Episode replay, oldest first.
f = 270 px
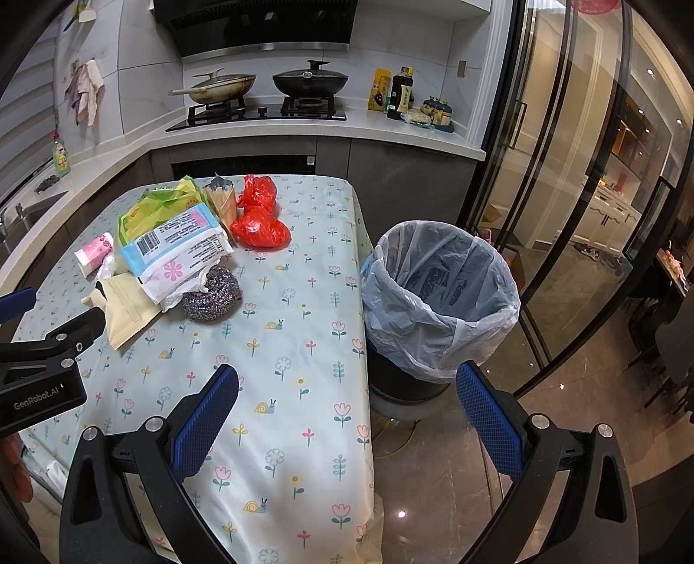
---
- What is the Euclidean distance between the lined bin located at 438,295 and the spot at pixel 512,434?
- 548 millimeters
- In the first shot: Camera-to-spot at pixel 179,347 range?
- 259 millimeters
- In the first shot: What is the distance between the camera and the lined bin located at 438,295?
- 587 millimeters
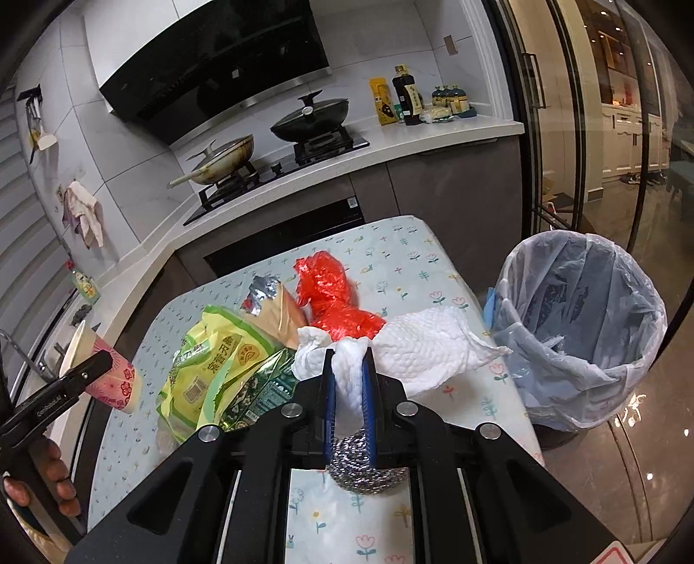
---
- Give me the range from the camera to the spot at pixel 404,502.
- 161 millimeters
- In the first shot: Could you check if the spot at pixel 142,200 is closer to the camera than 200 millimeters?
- no
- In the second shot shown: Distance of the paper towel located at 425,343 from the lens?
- 135 millimeters
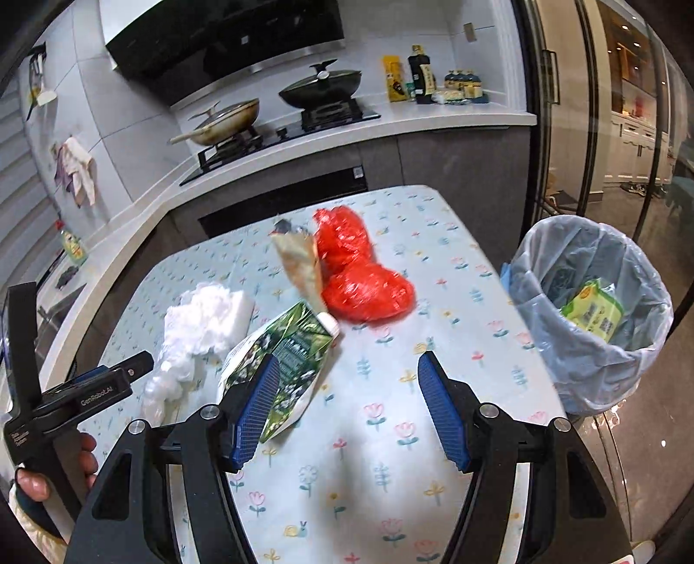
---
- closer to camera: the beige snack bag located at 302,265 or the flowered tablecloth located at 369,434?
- the flowered tablecloth
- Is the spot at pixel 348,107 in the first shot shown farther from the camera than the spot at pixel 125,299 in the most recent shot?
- yes
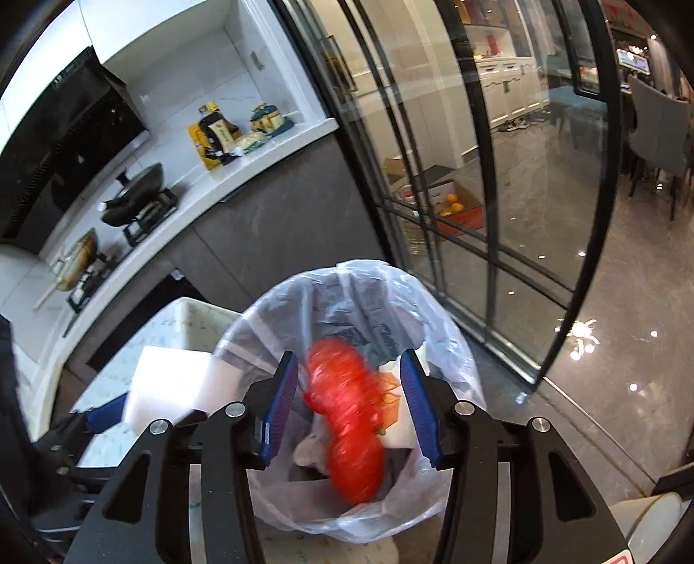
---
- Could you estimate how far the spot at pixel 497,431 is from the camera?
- 62 millimeters
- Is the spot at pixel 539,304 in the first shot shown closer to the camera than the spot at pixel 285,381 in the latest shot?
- no
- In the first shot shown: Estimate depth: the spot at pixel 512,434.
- 62 millimeters
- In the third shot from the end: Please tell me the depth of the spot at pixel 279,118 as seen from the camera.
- 1070 millimeters
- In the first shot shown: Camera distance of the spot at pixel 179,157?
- 790 millimeters
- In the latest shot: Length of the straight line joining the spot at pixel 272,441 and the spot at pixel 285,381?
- 29 millimeters
